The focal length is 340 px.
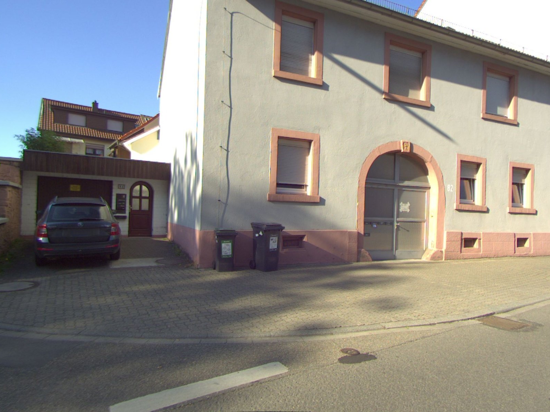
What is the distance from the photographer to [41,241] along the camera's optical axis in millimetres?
6878

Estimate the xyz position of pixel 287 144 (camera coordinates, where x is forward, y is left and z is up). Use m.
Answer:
(8.86, -0.32, 1.56)

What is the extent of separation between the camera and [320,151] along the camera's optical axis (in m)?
9.03

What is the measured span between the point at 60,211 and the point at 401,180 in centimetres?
912

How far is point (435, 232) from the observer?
1075 centimetres

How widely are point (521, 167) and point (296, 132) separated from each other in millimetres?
9167

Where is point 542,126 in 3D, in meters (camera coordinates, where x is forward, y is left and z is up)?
(12.79, -10.04, 2.88)

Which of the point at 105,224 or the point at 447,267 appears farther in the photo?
the point at 447,267

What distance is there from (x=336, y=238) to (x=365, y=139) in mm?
2825

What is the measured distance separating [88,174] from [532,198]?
16.2m

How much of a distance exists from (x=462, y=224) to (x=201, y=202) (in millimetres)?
8579

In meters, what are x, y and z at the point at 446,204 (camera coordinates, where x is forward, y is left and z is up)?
(10.88, -5.50, 0.04)

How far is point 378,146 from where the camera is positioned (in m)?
9.79

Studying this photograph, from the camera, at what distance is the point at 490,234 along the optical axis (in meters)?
11.6

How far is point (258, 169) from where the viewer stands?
8365 mm

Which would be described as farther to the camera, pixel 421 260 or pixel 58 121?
pixel 58 121

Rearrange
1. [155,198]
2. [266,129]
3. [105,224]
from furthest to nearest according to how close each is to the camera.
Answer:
1. [155,198]
2. [266,129]
3. [105,224]

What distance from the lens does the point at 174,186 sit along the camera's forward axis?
35.8 ft

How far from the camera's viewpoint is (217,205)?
312 inches

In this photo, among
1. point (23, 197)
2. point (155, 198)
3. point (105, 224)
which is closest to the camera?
point (105, 224)

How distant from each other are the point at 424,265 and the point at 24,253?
32.2 ft

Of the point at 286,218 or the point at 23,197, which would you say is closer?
the point at 286,218

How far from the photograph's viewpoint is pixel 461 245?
1105 cm
